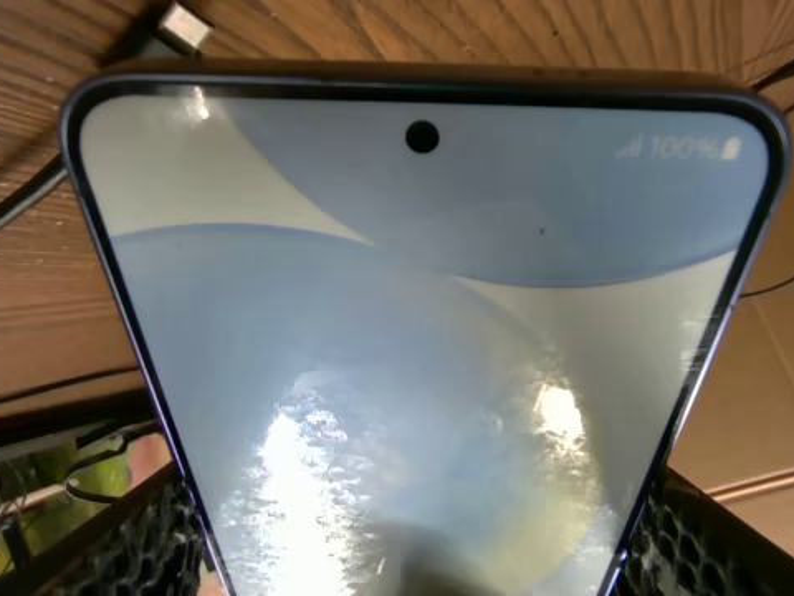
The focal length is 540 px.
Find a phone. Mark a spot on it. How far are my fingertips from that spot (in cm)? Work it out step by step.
Where the fingertips would meet: pixel (422, 489), depth ≈ 9.5 cm
Phone: pixel (429, 249), depth ≈ 6.0 cm
Forward = object depth - fingertip depth = 6.0 - 9.5 = -3.5 cm
Right of the fingertips ≈ 0.1 cm
Down from the fingertips ≈ -3.9 cm
Straight-line distance = √(forward² + right² + down²) = √((-3.5)² + 0.1² + (-3.9)²) = 5.2 cm
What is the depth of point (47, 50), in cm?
10.0
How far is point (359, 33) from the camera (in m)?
0.131
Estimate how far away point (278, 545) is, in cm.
8.7
